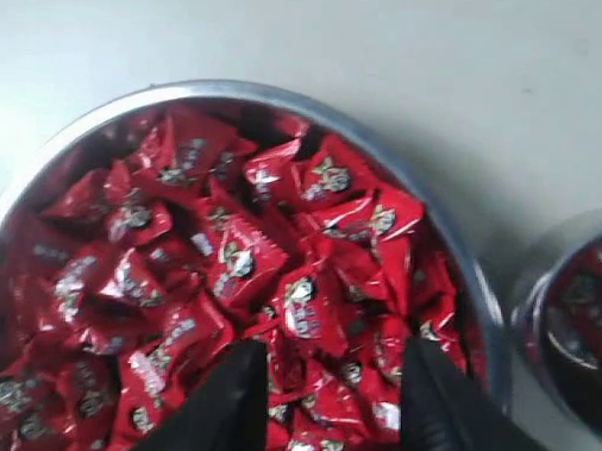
The steel bowl located at (74, 150): still ahead of the fingertips after they advance 7 cm in the direction they face? (Y/N)
=> Y
Tell me the up/down offset of the steel bowl located at (74, 150) relative to the end effector's line of sight in the wrist image.
=> Up 1.3 cm
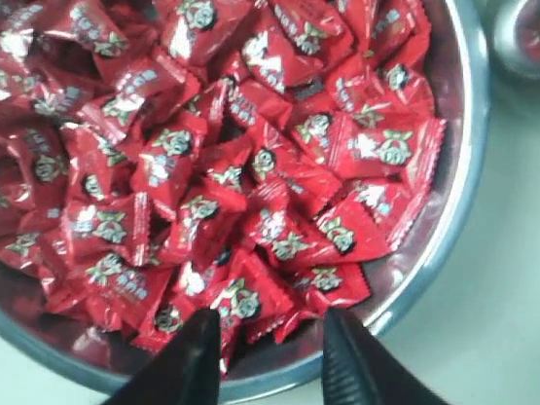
The bowl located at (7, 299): still ahead of the fingertips after they advance 20 cm in the direction they face? (Y/N)
=> N
